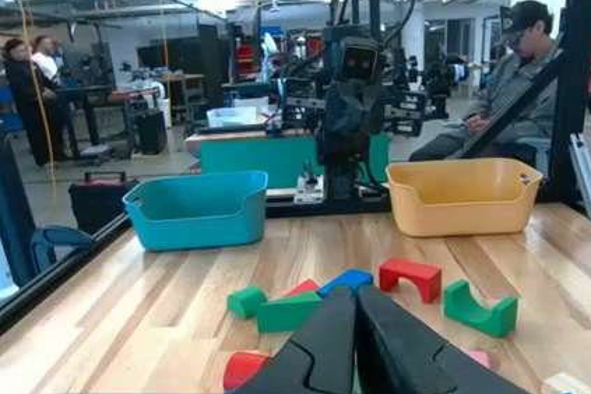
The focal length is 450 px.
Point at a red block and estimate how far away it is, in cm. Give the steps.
Position in the image: (246, 363)
Edges: (222, 385), (254, 354)
Apparent span = √((254 - 222)² + (385 - 354)²) = 45 px
Actual span ≈ 3.5 cm
Depth = focal length · actual span / apparent span = 450 · 3.5 / 45 = 35.0 cm
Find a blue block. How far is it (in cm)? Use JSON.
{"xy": [351, 275], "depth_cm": 48.0}
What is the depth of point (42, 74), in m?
3.961
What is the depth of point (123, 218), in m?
0.772
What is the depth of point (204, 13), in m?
4.093
